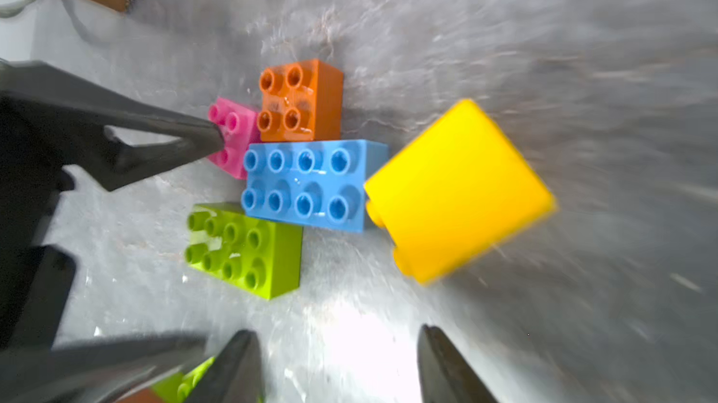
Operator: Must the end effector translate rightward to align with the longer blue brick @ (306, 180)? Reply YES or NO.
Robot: NO.
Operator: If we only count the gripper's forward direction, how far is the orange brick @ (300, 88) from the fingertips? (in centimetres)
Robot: 6.6
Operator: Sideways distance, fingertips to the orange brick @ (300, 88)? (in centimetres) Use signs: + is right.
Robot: -1.6
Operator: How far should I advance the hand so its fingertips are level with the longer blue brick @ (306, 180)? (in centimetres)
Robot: 4.8
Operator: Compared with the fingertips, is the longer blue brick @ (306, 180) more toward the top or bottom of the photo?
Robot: Top.
